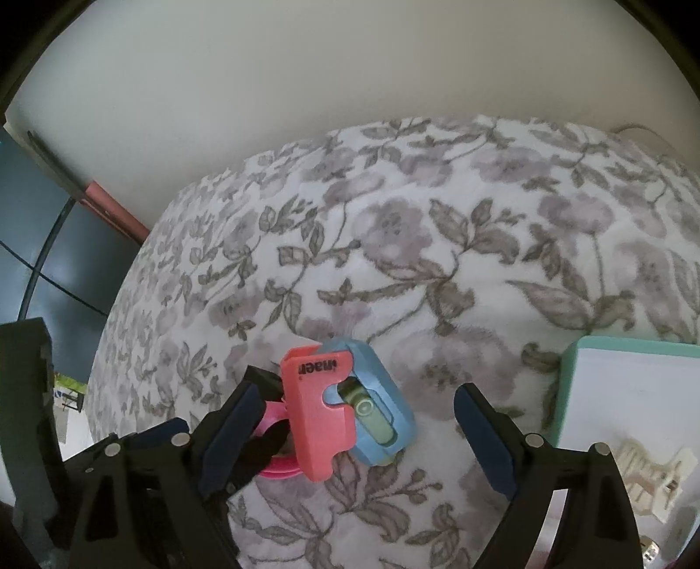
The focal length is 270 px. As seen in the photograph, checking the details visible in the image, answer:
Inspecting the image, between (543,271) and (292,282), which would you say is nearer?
(543,271)

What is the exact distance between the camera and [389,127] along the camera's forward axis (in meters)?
0.29

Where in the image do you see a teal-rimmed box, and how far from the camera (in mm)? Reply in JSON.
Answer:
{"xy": [568, 384], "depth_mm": 92}

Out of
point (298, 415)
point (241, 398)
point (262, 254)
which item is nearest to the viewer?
point (241, 398)

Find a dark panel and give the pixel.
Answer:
[52, 246]

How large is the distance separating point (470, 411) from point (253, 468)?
10.5 cm

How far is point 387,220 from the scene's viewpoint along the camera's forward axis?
0.21 metres

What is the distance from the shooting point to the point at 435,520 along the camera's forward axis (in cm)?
11.2

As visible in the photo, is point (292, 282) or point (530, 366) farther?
point (292, 282)

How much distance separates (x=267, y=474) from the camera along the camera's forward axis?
0.469 feet

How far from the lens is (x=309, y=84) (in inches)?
11.68

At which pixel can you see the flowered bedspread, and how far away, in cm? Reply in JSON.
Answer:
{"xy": [438, 246], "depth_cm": 18.6}

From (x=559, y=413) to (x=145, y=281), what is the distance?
0.63 metres

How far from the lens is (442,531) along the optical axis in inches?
4.22

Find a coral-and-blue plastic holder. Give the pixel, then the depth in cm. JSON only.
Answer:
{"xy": [319, 416], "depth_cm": 11.6}

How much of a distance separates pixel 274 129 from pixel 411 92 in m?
0.26

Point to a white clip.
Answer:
[647,473]

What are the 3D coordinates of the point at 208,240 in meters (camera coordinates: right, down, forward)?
(-0.217, -0.100, 0.350)

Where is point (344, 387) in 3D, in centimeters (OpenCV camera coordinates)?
(-0.5, 3.7, 12.4)

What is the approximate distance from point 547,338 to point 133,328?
0.58 m

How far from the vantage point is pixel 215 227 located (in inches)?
14.17

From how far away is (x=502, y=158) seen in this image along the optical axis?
0.20 m
